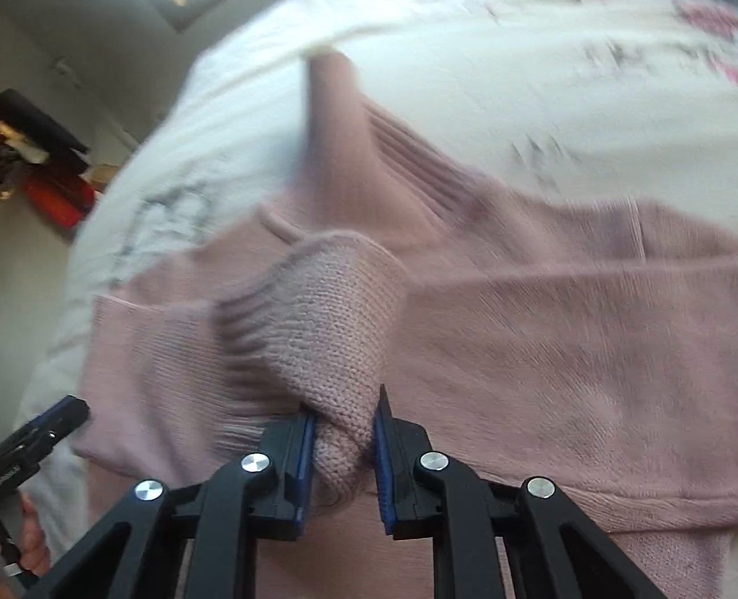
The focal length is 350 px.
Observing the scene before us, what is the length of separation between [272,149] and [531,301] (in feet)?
0.849

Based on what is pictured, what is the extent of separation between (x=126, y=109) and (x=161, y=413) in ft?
8.111

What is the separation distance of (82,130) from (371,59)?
2322 millimetres

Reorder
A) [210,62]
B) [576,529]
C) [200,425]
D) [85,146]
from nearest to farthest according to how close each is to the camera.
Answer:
1. [576,529]
2. [200,425]
3. [210,62]
4. [85,146]

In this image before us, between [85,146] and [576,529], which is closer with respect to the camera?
[576,529]

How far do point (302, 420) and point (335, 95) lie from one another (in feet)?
0.662

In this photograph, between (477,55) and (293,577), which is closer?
(293,577)

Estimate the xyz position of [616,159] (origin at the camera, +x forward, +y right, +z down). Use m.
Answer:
(0.176, 0.165, -0.092)

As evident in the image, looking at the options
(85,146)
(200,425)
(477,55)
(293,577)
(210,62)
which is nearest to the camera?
(293,577)

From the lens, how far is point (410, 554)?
5.10 inches

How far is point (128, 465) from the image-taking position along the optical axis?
17.7 centimetres

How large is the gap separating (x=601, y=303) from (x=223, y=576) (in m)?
0.183

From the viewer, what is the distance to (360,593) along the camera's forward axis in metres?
0.124

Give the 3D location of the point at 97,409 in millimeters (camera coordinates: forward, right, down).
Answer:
(200, -206, 85)

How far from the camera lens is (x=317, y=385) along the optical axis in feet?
0.344

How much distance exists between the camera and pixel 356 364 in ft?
0.359

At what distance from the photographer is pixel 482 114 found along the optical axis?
237 millimetres

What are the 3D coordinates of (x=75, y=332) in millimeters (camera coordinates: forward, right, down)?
(307, -345, 38)

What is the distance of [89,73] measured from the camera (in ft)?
4.333

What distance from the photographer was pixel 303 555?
14.0cm

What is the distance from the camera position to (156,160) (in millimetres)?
414

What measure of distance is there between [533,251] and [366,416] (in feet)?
0.422

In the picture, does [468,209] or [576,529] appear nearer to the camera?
[576,529]
